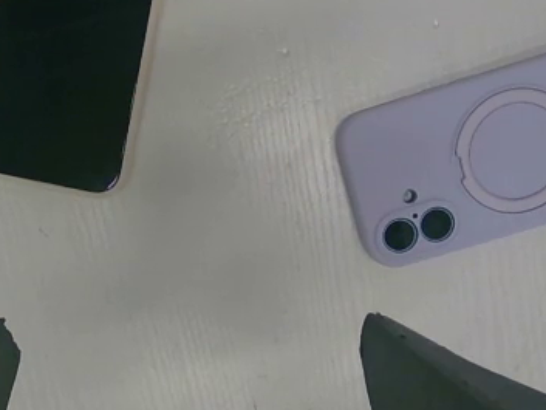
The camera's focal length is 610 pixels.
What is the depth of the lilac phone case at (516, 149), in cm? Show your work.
Physical span ≈ 7.4 cm
Edges: (494, 72), (539, 224)
Span in the image = √((539 - 494)² + (224 - 72)²) = 159 px
Distance = focal length · physical span / span in the image = 610 · 7.4 / 159 = 28.4 cm
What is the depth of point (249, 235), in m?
0.292
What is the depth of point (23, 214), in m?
0.293
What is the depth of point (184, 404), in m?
0.309
